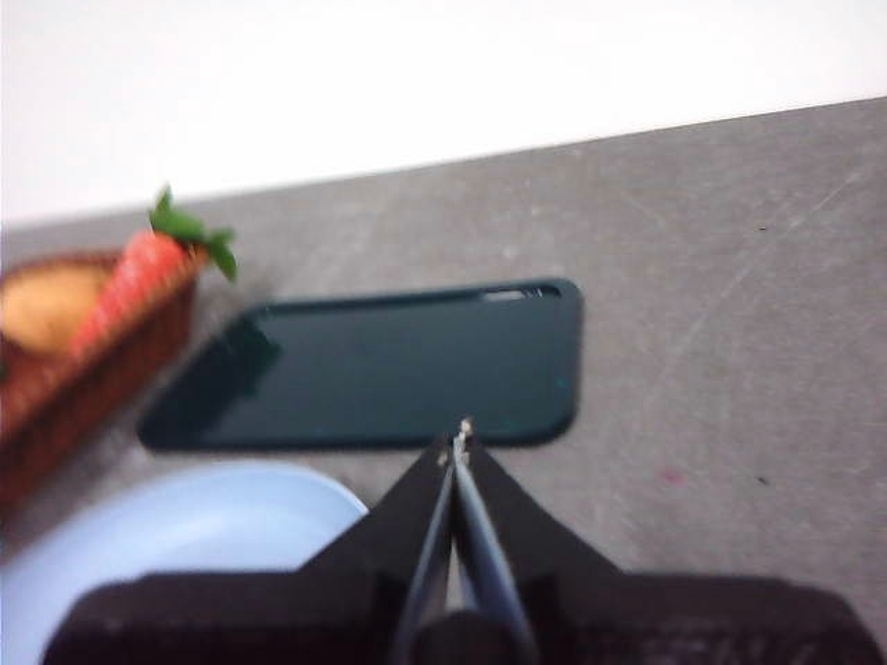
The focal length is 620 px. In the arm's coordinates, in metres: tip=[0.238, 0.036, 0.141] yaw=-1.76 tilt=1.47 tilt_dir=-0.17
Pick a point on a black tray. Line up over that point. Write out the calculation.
Black tray: pixel (390, 366)
Spot straight below the gripper: below the picture
Error right in the picture ≈ -0.062 m
Error up in the picture ≈ 0.246 m
Picture right, in the arm's axes = (cos(yaw), sin(yaw)) = (cos(-1.76), sin(-1.76)) = (-0.188, -0.982)
Picture up, in the arm's axes = (-sin(yaw), cos(yaw)) = (0.982, -0.188)
Move = error right × picture right + error up × picture up = -0.062 × (-0.188, -0.982) + 0.246 × (0.982, -0.188) = (0.253, 0.015) m
Goal = tip + move = (0.238, 0.036) + (0.253, 0.015) = (0.491, 0.051) m
Length of the move = √(0.253² + 0.015²) = 0.253 m
Lined up to begin with (within 0.02 m)? 0.253 ≥ 0.02, so no
